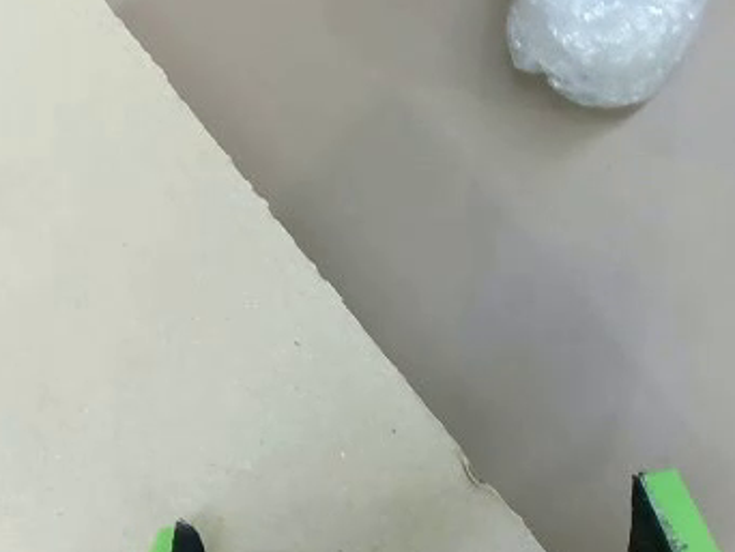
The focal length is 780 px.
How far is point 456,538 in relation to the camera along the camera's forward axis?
0.130 m

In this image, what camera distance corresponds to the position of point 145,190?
14.8cm

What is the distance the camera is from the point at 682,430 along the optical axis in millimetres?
228

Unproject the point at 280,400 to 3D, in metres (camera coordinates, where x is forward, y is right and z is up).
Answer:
(0.138, -0.016, -0.022)

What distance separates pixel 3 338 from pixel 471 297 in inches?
5.69

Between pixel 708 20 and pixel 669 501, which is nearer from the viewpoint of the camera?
pixel 669 501

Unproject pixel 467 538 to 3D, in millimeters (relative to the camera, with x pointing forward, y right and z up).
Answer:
(129, 17, -45)

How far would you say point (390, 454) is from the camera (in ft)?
0.438

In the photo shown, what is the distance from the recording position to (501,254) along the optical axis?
24.6 centimetres

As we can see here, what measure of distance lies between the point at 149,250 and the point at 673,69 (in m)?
0.185

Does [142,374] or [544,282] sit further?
[544,282]

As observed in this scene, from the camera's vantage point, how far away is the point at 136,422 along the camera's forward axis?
0.144 m

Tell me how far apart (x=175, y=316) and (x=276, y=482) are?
3.6 centimetres

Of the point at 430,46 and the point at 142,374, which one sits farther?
the point at 430,46

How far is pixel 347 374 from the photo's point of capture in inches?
5.37

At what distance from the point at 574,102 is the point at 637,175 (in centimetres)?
3.2

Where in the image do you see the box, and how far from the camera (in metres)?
(1,299), 0.153 metres

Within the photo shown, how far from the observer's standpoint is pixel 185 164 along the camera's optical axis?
14.7 centimetres
